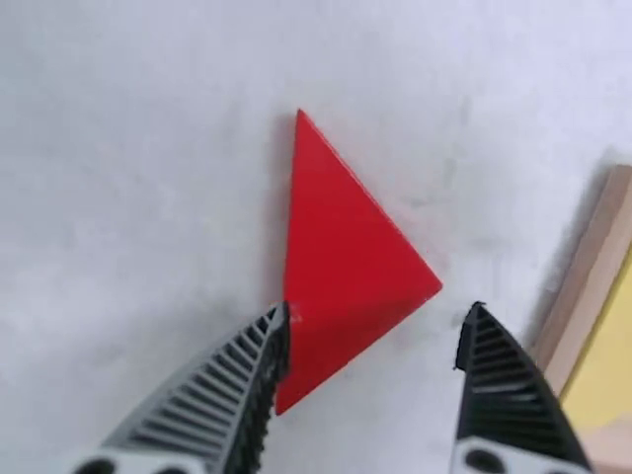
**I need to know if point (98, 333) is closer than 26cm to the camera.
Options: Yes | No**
Yes

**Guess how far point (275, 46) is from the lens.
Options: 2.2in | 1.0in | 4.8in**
4.8in

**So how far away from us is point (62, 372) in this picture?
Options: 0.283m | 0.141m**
0.141m

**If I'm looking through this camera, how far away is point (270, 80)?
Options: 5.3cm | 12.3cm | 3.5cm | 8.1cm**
12.3cm

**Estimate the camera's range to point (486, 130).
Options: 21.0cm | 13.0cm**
13.0cm

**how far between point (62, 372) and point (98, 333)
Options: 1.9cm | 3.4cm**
1.9cm

